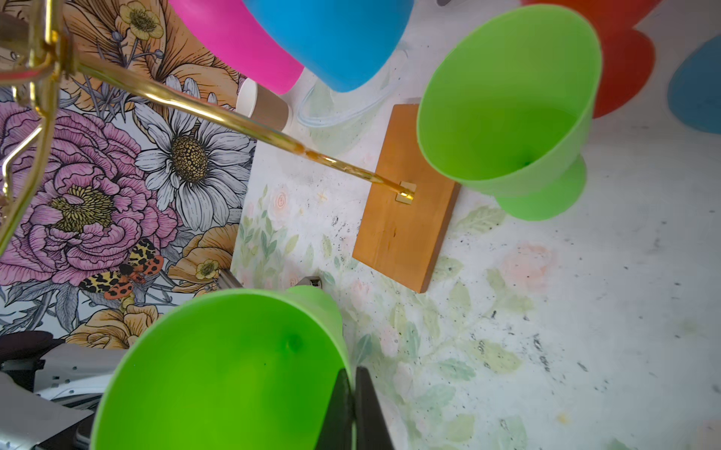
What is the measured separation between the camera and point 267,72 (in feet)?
0.72

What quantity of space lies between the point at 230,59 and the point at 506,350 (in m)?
0.36

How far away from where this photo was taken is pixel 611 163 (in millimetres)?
217

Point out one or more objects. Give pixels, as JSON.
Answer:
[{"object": "wine glass rack", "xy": [218, 115]}]

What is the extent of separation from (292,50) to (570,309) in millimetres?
296

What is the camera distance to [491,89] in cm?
16.9

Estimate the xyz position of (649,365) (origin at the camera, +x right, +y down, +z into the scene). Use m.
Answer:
(0.230, 0.092, 0.195)

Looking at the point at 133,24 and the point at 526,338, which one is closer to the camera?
the point at 526,338

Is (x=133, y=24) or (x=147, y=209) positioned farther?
(x=147, y=209)

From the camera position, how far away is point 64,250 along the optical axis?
20.61 inches

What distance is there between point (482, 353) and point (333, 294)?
9.31 inches

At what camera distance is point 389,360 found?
1.145 ft

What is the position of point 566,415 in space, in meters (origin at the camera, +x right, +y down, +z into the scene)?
(0.190, 0.148, 0.224)

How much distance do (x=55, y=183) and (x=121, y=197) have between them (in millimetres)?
96

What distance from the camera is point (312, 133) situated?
50.8cm

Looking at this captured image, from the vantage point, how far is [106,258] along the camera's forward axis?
573mm

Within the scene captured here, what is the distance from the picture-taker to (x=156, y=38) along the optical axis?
52.8 cm

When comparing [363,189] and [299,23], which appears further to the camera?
[363,189]
